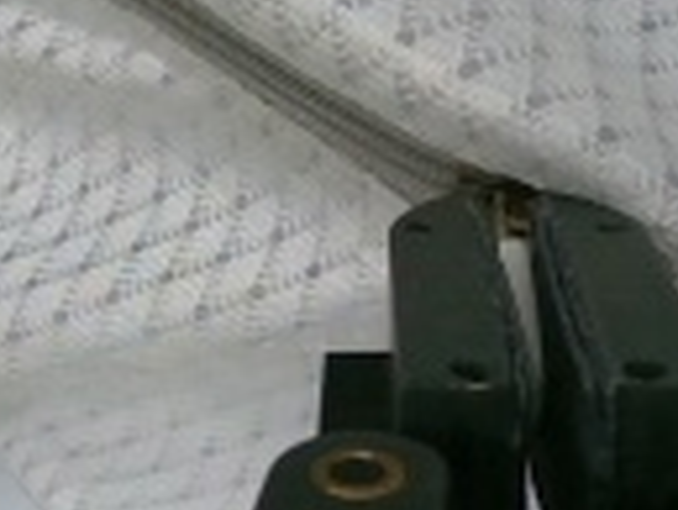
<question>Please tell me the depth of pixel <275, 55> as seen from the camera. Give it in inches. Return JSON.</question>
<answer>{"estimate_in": 4.7}</answer>
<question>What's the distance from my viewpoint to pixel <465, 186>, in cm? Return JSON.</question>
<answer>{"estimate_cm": 11.3}</answer>
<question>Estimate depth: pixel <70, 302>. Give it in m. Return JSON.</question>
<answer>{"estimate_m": 0.141}</answer>
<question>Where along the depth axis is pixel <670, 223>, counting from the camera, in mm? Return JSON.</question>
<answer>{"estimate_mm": 104}</answer>
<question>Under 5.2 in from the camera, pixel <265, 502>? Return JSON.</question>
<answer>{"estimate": true}</answer>
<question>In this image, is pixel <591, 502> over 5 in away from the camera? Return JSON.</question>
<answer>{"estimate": false}</answer>
